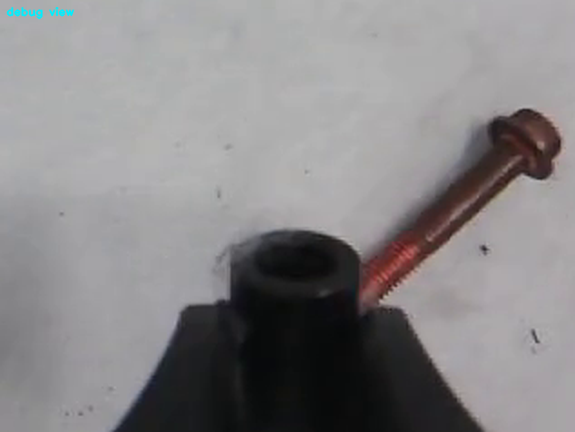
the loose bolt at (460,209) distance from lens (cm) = 23.5
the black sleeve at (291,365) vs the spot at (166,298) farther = spot at (166,298)
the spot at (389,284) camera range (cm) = 23.2
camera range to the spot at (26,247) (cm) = 19.6
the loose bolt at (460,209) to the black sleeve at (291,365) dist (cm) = 13.6
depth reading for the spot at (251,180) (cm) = 21.7
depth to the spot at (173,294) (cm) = 21.5
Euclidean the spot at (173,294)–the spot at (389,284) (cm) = 5.6
